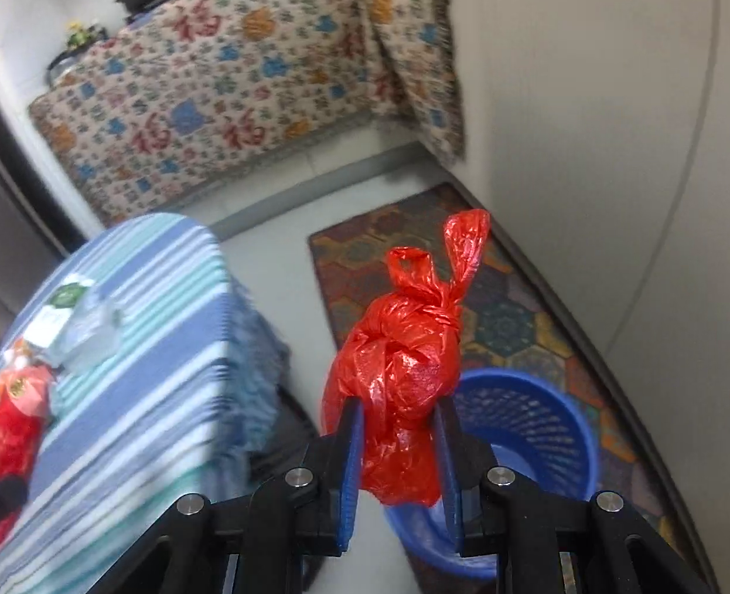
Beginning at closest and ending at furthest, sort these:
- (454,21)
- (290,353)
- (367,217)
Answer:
(454,21)
(290,353)
(367,217)

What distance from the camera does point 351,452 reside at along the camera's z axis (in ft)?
0.271

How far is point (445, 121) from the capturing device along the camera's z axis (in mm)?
738

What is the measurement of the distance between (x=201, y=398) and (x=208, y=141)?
874 mm

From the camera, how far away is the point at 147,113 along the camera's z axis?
0.750 m

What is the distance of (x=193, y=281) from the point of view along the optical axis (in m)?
0.345

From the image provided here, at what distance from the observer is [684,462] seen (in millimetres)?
334

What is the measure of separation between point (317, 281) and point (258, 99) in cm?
53.2

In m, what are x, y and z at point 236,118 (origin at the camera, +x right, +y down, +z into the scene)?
(-0.361, -0.490, 0.861)

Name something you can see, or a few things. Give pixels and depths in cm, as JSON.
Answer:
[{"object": "knotted red plastic bag", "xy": [399, 373], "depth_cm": 10.9}, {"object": "patterned rug", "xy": [516, 315], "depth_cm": 73.8}]

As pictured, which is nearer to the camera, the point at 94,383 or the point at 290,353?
the point at 94,383

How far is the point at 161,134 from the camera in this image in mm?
811

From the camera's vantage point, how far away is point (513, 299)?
0.765 m

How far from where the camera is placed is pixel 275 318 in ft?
2.991

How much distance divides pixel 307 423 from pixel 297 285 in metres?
0.406

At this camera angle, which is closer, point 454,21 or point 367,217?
point 454,21

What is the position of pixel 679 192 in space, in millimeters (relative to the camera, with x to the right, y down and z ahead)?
(326, -116, 257)

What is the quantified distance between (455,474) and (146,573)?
6.9cm
